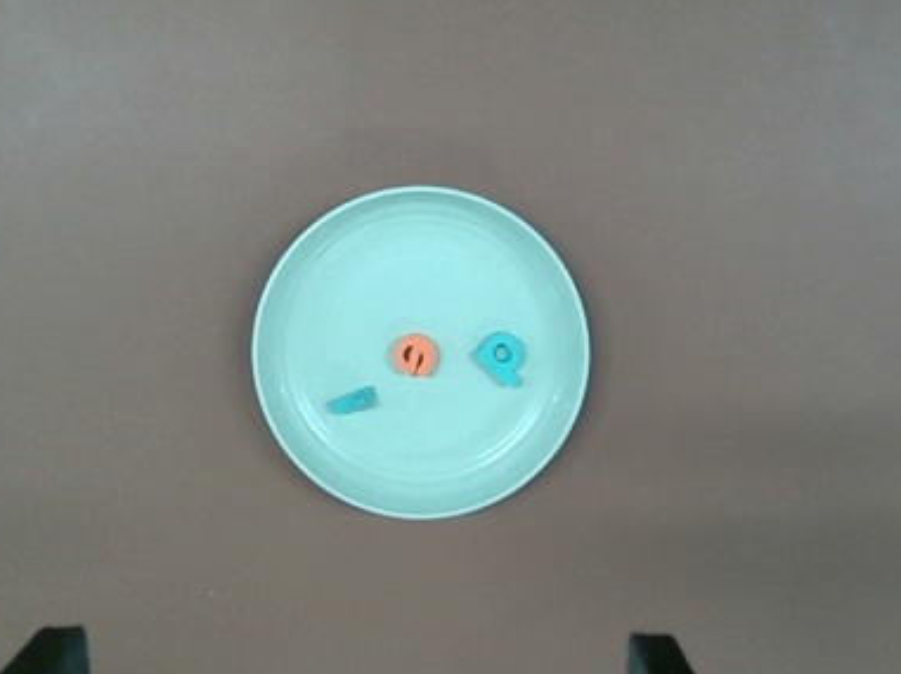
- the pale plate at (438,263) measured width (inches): 7.8
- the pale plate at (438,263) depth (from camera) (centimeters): 55.2
